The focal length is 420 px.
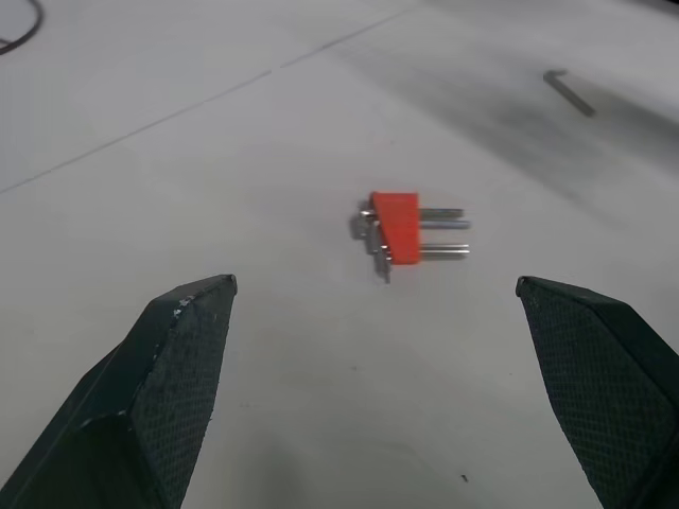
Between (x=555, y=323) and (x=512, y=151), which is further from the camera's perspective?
(x=512, y=151)

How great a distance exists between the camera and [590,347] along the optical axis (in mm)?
74

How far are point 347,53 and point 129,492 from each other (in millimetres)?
369

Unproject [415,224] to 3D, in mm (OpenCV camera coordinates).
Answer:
(40, -17, 225)

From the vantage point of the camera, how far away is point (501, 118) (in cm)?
32.2

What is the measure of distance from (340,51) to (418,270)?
234 millimetres

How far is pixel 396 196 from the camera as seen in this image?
0.232m

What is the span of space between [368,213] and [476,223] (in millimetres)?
68

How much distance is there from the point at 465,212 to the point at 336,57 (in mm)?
190

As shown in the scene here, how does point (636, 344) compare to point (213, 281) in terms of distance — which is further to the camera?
point (213, 281)

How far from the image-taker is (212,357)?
0.283 feet

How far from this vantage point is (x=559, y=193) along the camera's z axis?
274 mm

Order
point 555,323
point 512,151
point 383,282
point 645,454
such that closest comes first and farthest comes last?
point 645,454, point 555,323, point 383,282, point 512,151

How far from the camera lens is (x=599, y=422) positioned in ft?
0.235

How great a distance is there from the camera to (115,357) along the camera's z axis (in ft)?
0.209

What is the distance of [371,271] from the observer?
0.223 m

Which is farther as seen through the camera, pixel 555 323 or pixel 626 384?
pixel 555 323

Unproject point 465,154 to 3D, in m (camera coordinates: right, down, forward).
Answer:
(0.086, -0.071, 0.289)

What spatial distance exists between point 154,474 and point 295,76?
321 mm

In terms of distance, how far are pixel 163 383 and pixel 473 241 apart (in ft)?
0.684

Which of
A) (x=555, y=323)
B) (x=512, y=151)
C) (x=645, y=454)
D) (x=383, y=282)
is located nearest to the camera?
(x=645, y=454)

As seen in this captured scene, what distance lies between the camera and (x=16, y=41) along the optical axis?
0.326 meters

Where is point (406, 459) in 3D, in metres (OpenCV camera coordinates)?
(0.023, 0.070, 0.143)
